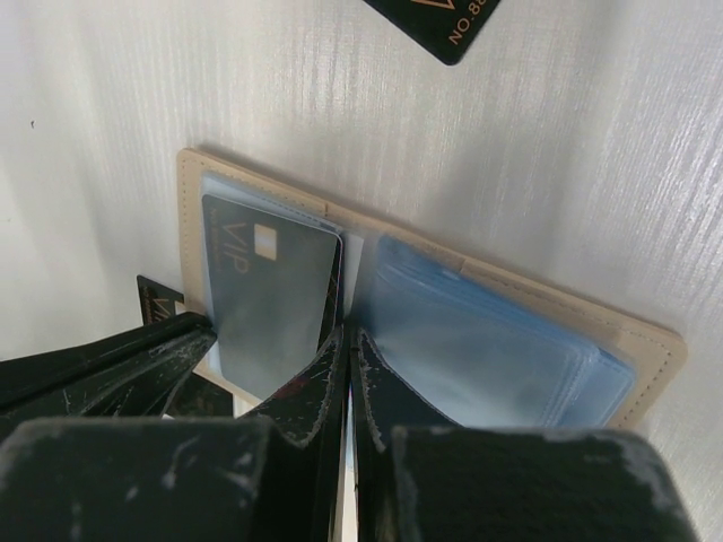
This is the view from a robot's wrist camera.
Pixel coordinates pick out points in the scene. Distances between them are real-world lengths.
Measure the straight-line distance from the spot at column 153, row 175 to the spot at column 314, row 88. 0.080 metres
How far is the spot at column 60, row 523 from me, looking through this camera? The depth is 0.029 metres.
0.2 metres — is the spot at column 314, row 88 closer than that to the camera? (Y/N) Y
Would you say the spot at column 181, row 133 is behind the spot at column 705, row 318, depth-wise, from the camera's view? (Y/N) Y
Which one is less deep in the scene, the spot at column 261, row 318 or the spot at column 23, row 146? The spot at column 261, row 318 is closer to the camera.
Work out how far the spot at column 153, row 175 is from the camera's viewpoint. 0.167 metres.
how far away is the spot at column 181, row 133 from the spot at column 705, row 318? 0.163 metres or so.
